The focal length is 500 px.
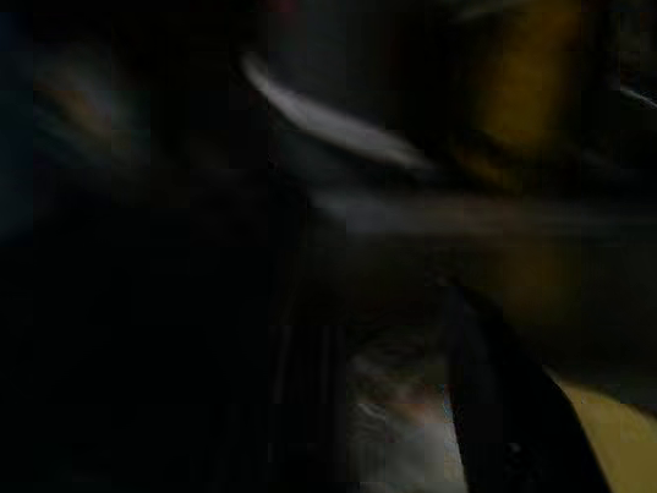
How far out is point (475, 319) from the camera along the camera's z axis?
0.292ft

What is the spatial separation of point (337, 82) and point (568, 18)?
0.181m

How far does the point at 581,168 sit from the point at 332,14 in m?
0.252

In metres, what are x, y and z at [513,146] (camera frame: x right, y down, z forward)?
(0.156, -0.085, 0.411)

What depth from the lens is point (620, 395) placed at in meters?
0.428

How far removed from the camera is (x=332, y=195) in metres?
0.415

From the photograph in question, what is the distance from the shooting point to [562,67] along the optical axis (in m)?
0.370

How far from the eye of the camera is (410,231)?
1.346 ft

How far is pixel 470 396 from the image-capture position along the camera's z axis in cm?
8.6

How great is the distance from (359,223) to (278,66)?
0.139 m

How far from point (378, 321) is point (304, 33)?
0.739 feet

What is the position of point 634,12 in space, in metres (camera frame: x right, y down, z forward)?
(0.233, -0.178, 0.360)

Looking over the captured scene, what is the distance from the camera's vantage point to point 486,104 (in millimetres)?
410

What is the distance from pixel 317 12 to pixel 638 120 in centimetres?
28.0

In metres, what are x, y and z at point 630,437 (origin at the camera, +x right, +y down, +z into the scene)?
(0.227, 0.143, 0.372)

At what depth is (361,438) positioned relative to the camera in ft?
1.226

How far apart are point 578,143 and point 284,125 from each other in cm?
24.9

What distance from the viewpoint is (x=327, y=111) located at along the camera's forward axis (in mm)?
367
